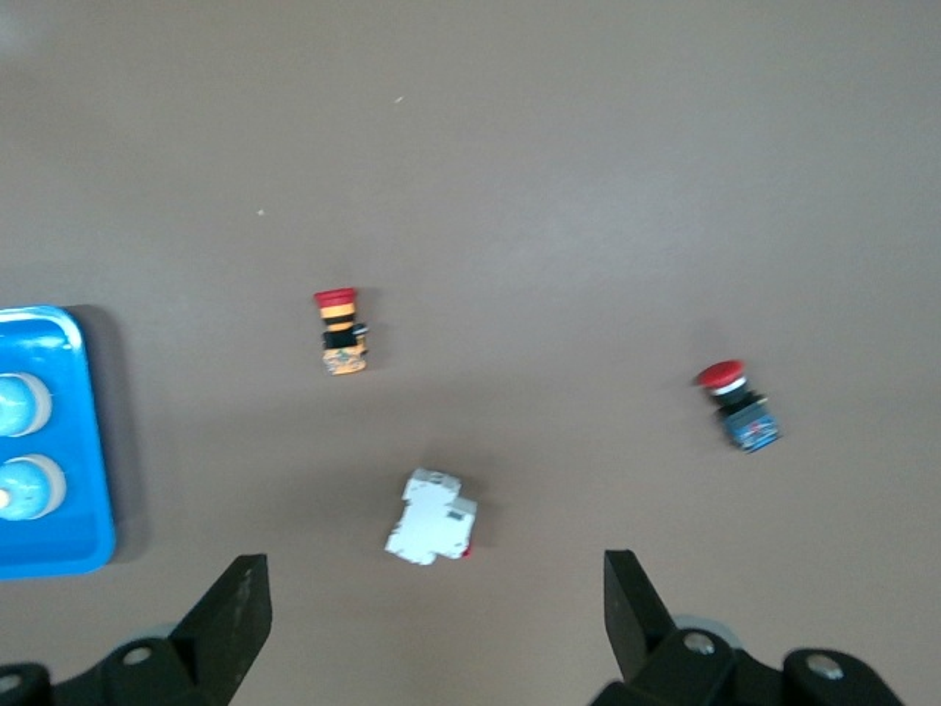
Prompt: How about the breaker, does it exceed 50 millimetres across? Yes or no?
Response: Yes.

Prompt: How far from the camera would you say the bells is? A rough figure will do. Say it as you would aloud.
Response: Five hundred forty-one millimetres.

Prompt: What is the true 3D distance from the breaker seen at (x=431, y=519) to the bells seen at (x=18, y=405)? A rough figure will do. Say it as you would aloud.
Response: Four hundred twelve millimetres.

